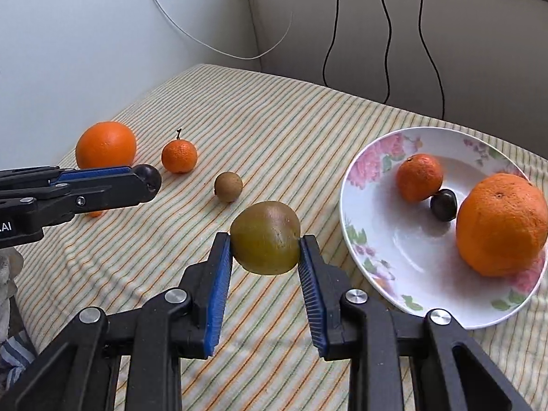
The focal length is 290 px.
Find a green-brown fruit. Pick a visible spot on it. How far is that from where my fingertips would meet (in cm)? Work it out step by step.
Where the fingertips would meet: at (264, 248), depth ≈ 12.9 cm
Green-brown fruit: at (266, 232), depth ≈ 10.6 cm
Ahead = object depth - fingertip depth = 10.6 - 12.9 = -2.3 cm
Right of the fingertips ≈ 0.1 cm
Down from the fingertips ≈ -1.3 cm
Total distance = √(ahead² + right² + down²) = √((-2.3)² + 0.1² + (-1.3)²) = 2.6 cm
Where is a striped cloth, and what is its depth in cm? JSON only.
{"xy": [264, 409], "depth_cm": 12.3}
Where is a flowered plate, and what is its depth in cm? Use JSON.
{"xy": [402, 250], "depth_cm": 18.0}
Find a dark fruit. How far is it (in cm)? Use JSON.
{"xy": [444, 204], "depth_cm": 17.9}
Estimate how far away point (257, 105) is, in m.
0.354
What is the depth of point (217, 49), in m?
0.533
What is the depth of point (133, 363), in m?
0.049
